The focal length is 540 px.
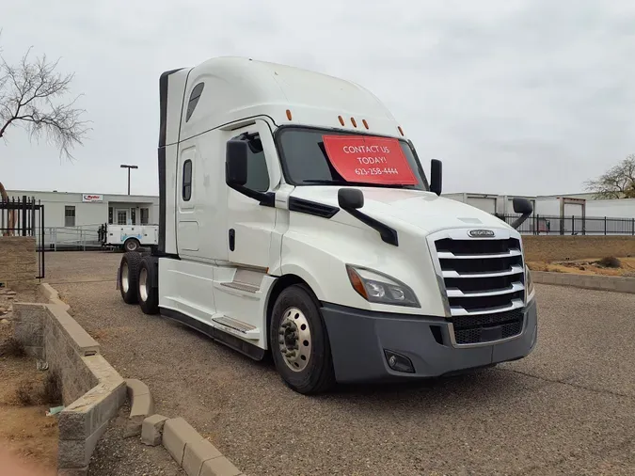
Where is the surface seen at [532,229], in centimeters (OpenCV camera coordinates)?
(1125, -47, 2814)

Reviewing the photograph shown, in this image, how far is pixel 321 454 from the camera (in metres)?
3.55

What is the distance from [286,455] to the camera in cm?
353

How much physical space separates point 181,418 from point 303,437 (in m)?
0.90

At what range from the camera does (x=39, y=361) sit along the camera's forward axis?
26.1 ft

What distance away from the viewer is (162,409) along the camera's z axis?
443 cm

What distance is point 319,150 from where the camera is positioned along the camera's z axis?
553 centimetres

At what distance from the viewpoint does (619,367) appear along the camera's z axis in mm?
5840

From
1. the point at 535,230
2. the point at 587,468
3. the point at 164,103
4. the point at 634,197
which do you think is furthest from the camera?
the point at 634,197

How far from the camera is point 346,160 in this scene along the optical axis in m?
5.56

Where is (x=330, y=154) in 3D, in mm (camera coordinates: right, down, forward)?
(135, -854, 5527)

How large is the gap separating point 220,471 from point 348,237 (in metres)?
2.17

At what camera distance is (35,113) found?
2736 cm

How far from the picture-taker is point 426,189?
240 inches

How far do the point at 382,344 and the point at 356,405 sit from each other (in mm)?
717

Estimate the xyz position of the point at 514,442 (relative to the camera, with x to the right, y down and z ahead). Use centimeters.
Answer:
(137, 142, 375)

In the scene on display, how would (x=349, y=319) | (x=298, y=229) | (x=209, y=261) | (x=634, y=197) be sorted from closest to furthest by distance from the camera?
(x=349, y=319) → (x=298, y=229) → (x=209, y=261) → (x=634, y=197)

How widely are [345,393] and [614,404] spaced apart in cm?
229

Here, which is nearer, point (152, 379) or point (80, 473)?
point (80, 473)

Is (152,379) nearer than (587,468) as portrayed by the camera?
No

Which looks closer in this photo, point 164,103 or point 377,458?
point 377,458

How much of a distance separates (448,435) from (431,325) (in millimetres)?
795

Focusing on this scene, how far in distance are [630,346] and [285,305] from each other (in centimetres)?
476
